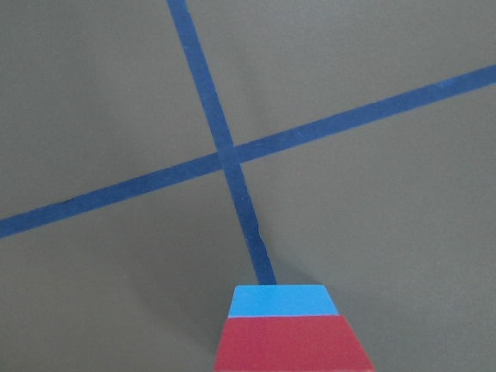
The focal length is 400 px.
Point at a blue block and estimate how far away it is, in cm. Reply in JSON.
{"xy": [308, 303], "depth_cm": 18.6}
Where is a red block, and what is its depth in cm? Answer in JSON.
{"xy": [306, 349], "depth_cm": 13.6}
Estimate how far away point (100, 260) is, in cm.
22.6
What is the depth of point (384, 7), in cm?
22.1
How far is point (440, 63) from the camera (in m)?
0.221
